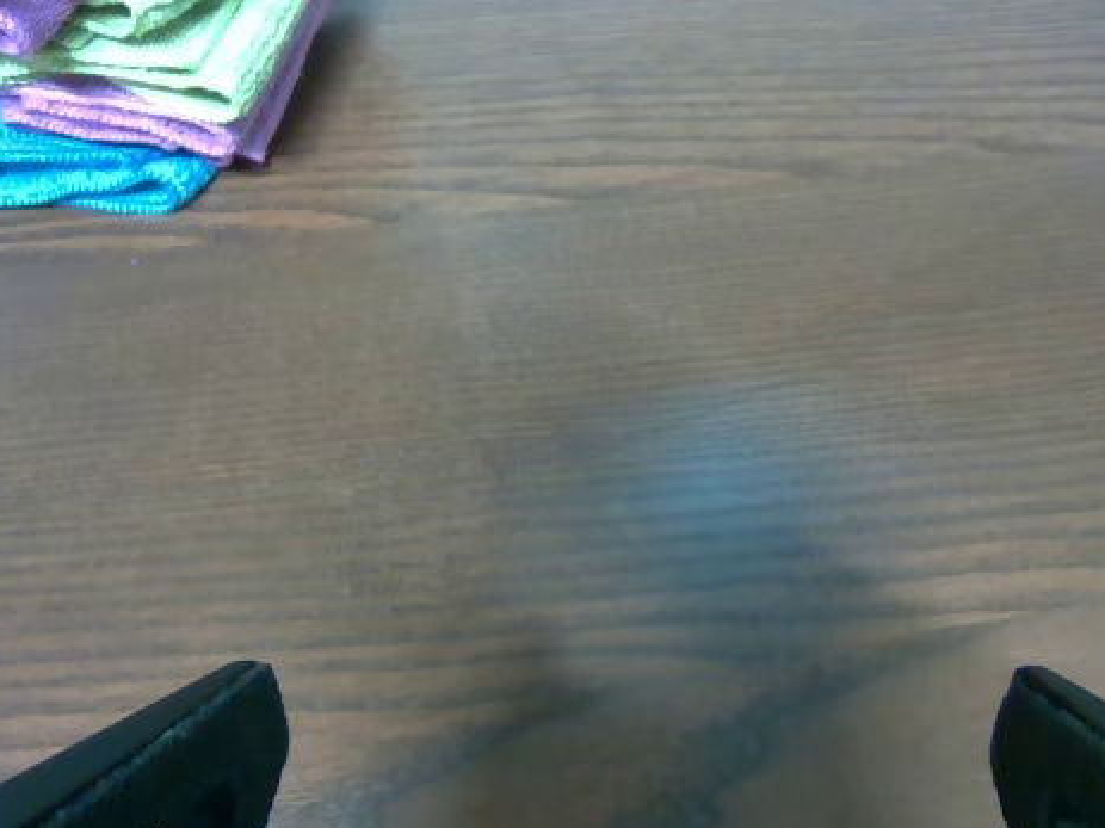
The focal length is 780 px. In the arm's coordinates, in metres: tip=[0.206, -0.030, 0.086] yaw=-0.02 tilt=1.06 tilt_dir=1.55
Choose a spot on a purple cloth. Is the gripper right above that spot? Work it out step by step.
Purple cloth: at (84, 108)
Going straight down, the gripper lands at: (628, 822)
Gap right in the image ≈ -0.184 m
Gap up in the image ≈ 0.208 m
Image right, in the arm's axes = (cos(yaw), sin(yaw)) = (cos(-0.02), sin(-0.02)) = (1.000, -0.020)
Image up, in the arm's axes = (-sin(yaw), cos(yaw)) = (0.020, 1.000)
Move = gap right × image right + gap up × image up = -0.184 × (1.000, -0.020) + 0.208 × (0.020, 1.000) = (-0.180, 0.212) m
Goal = tip + move = (0.206, -0.030) + (-0.180, 0.212) = (0.026, 0.182) m
Length of the move = √((-0.180)² + 0.212²) = 0.278 m
Lined up (within 0.02 m)? 0.278 ≥ 0.02, so no
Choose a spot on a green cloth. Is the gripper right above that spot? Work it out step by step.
Green cloth: at (194, 68)
Going straight down, the gripper lands at: (628, 822)
Gap right in the image ≈ -0.146 m
Gap up in the image ≈ 0.218 m
Image right, in the arm's axes = (cos(yaw), sin(yaw)) = (cos(-0.02), sin(-0.02)) = (1.000, -0.020)
Image up, in the arm's axes = (-sin(yaw), cos(yaw)) = (0.020, 1.000)
Move = gap right × image right + gap up × image up = -0.146 × (1.000, -0.020) + 0.218 × (0.020, 1.000) = (-0.142, 0.221) m
Goal = tip + move = (0.206, -0.030) + (-0.142, 0.221) = (0.064, 0.191) m
Length of the move = √((-0.142)² + 0.221²) = 0.263 m
Lined up (within 0.02 m)? 0.263 ≥ 0.02, so no
